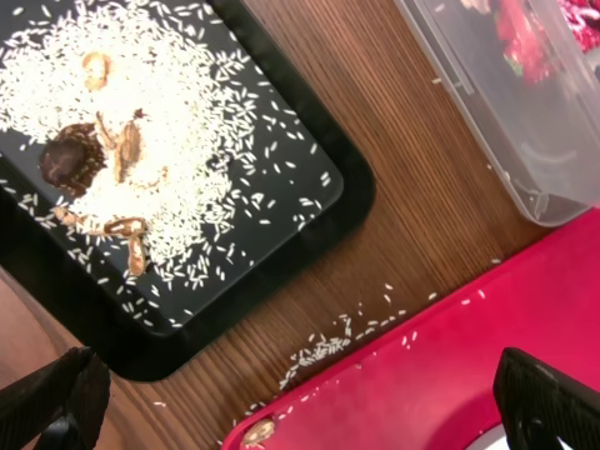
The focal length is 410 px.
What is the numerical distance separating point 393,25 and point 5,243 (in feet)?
0.845

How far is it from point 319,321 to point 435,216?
107 mm

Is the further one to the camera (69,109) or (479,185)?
(479,185)

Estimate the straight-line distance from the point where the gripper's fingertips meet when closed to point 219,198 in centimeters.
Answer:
17.5

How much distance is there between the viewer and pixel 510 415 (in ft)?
0.289

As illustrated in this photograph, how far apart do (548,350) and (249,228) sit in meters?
0.239

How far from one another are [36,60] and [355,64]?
187 millimetres

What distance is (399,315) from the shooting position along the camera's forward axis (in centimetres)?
28.5

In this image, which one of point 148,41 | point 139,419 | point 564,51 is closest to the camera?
point 564,51

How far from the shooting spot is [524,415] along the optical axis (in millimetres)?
83

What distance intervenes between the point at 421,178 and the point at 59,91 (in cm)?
22.8

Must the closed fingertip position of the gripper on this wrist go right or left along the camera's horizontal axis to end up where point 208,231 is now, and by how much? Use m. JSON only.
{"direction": "left", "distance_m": 0.058}

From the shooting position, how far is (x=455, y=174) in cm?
26.9

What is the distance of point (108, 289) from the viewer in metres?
0.261

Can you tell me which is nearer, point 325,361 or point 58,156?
point 58,156

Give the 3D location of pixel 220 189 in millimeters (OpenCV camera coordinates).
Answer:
(-49, -22, 254)

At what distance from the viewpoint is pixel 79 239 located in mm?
253

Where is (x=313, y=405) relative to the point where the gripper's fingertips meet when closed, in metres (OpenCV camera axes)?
(0.010, 0.097, 0.197)

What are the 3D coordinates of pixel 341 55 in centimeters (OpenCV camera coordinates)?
(2.6, -10.4, 24.8)

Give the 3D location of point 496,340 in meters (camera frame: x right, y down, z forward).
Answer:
(0.144, 0.084, 0.293)

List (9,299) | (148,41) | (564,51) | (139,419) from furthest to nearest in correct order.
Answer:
(139,419) > (9,299) > (148,41) > (564,51)

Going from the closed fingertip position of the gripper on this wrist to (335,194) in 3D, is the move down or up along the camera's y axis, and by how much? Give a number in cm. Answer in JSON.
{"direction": "up", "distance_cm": 5.4}

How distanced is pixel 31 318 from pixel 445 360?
0.286 metres

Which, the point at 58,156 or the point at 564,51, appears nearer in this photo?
the point at 564,51

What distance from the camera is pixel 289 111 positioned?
248 mm

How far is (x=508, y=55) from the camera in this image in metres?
0.226

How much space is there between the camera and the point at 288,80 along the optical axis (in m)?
0.242
